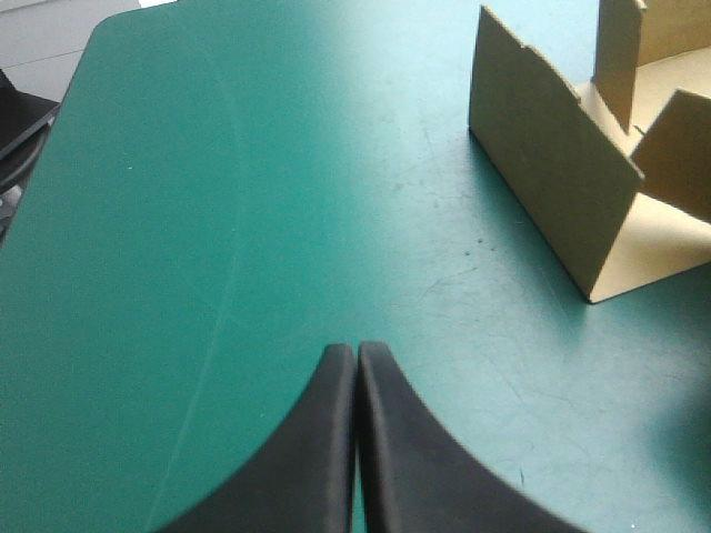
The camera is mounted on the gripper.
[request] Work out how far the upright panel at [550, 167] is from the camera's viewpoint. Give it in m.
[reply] 0.328 meters
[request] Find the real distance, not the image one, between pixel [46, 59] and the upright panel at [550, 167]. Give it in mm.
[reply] 1380 millimeters
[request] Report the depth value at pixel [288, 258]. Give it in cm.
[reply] 37.7 centimeters
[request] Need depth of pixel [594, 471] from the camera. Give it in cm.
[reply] 26.9 centimeters
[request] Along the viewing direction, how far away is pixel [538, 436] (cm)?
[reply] 28.2 centimeters
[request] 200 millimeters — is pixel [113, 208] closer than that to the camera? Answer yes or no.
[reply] No
